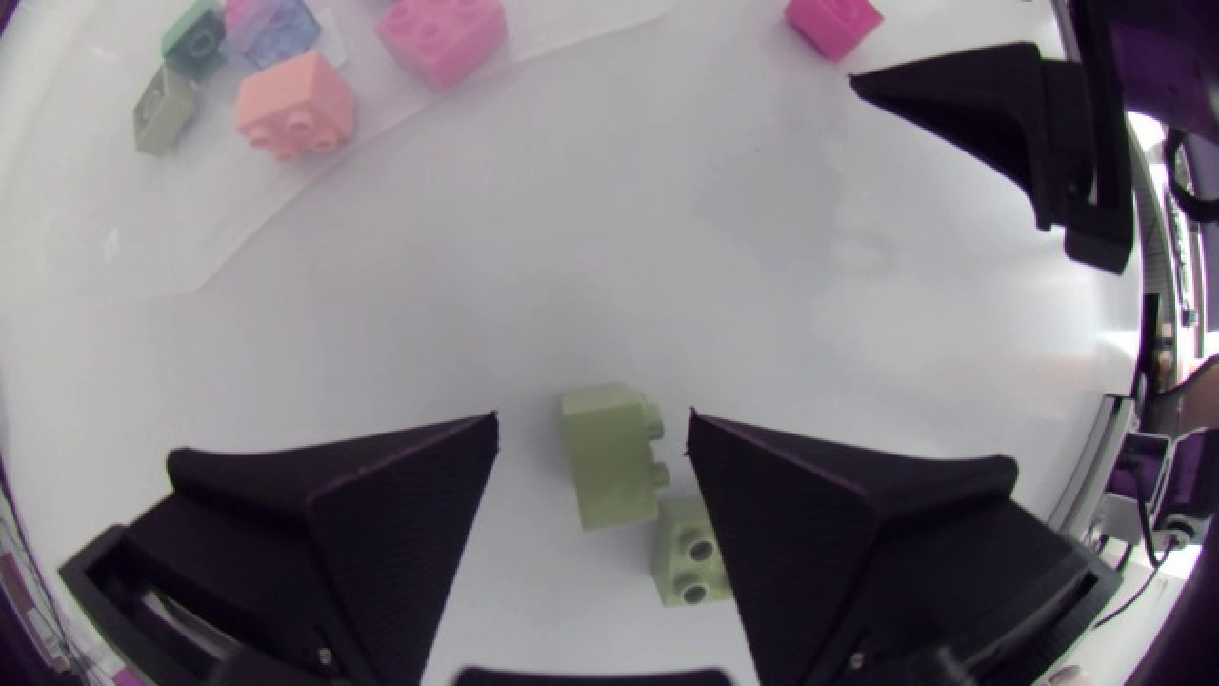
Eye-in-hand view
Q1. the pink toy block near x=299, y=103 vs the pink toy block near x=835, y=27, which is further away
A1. the pink toy block near x=835, y=27

